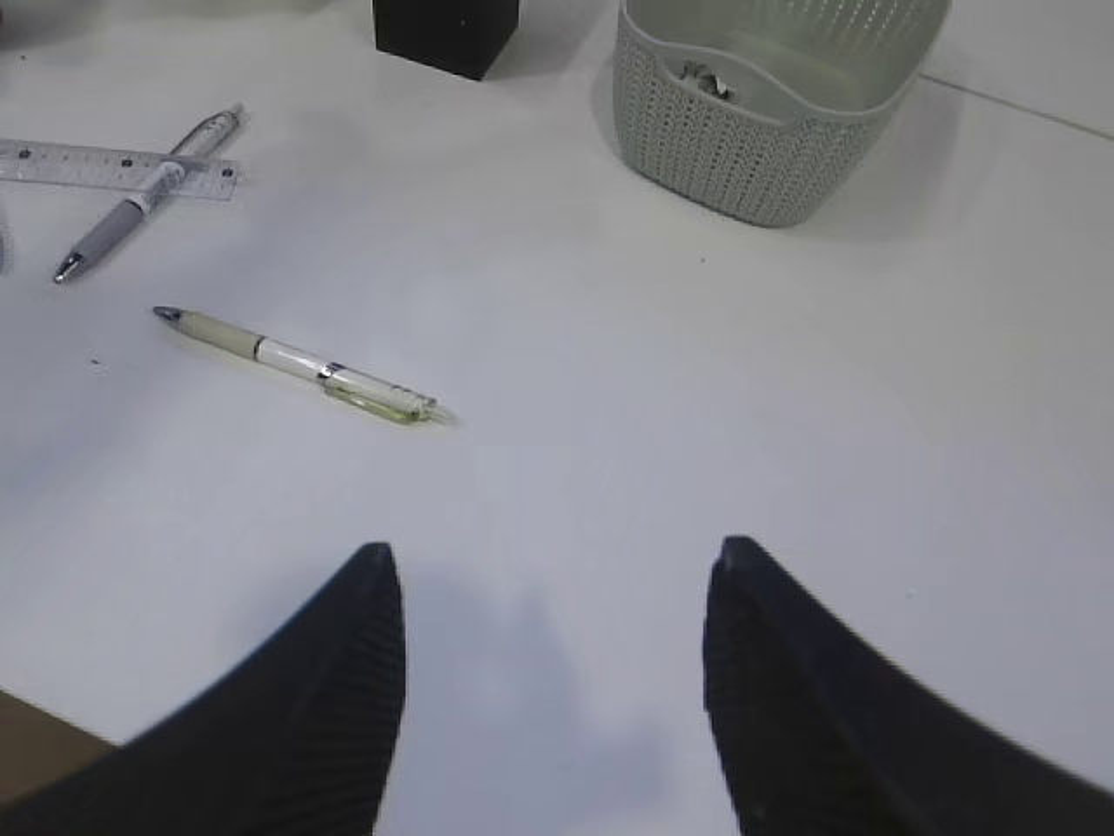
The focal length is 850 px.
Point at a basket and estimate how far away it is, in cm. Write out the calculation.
Location: (765, 105)
Opposite edges: (613, 114), (893, 114)
Size in pixels = 893 − 613 = 280 px
Actual size ≈ 14.7 cm
Distance = focal length × actual size / size in pixels = 850 × 14.7 / 280 = 44.6 cm
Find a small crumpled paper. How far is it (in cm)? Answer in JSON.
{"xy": [705, 75], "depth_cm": 42.1}
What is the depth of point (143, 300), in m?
0.410
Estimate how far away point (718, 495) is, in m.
0.384
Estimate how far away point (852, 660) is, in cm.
8.5
